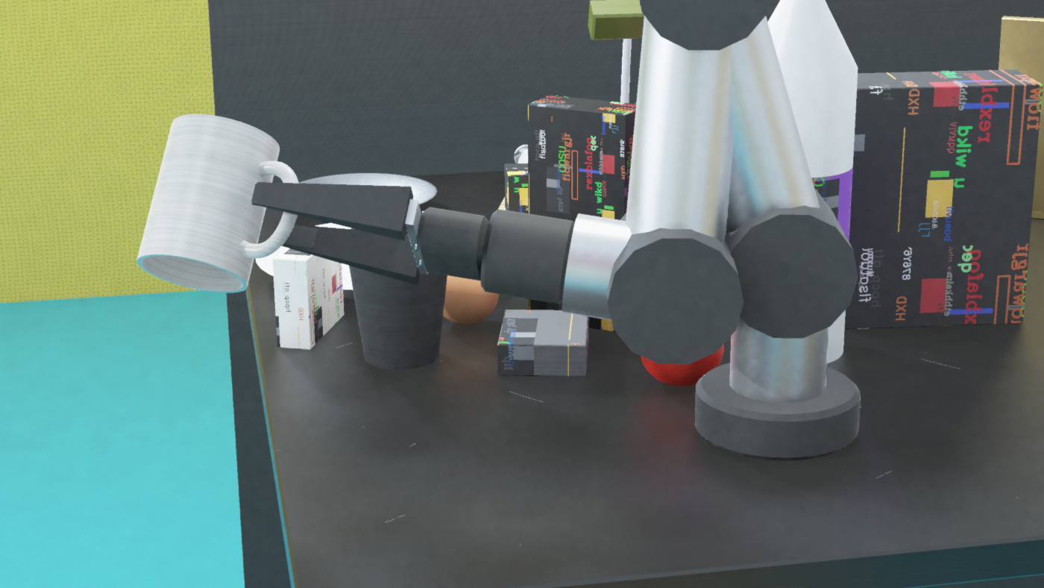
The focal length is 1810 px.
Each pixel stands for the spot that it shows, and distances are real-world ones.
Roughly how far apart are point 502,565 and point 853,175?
1.738 ft

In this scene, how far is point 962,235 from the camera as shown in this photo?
150.1 centimetres

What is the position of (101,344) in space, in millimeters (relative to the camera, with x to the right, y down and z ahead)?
(-894, 107, 3845)

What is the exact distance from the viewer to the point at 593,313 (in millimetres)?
1235

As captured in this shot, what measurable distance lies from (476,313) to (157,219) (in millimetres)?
354

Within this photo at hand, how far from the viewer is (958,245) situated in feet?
4.933

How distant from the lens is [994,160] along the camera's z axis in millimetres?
1483

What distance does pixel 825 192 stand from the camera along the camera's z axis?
1394 mm

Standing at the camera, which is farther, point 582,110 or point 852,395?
point 582,110

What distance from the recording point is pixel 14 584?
281.1 centimetres

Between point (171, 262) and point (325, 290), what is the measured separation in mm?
238

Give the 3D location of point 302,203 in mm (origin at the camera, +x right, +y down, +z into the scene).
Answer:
(-148, -61, 1219)

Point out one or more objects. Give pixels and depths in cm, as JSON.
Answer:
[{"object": "mug", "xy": [212, 204], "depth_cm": 123.4}]

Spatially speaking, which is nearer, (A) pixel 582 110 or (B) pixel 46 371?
(A) pixel 582 110

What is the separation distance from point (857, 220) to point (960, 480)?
322 millimetres

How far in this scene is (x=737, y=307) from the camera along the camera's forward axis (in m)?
1.199

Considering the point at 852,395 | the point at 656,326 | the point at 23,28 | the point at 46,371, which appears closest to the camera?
the point at 656,326

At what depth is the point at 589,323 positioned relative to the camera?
5.008 ft
